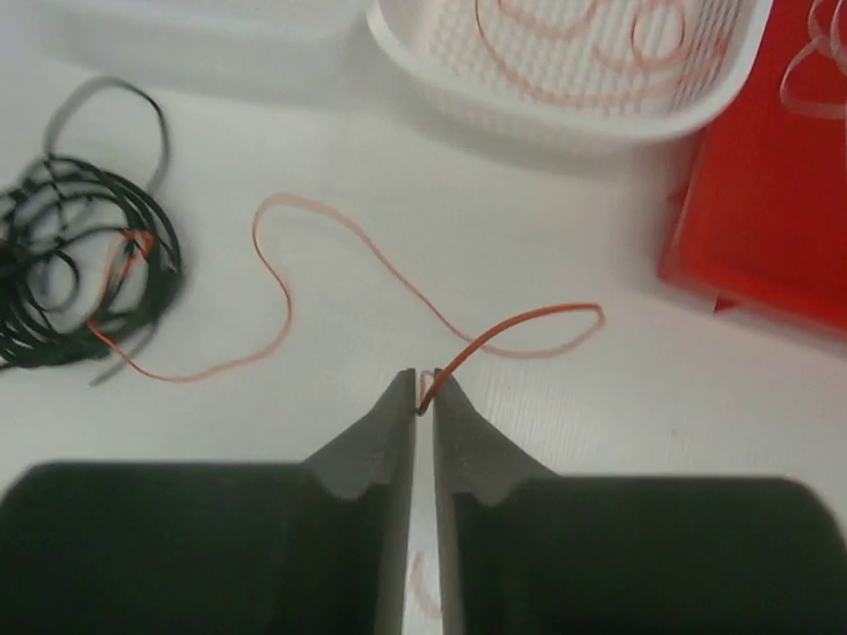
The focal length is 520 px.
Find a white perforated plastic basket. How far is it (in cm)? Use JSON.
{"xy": [592, 76], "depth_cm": 38.6}
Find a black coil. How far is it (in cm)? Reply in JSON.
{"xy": [48, 208], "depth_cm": 38.0}
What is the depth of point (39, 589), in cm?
3.0
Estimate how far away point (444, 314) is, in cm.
37.1
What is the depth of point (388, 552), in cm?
5.1
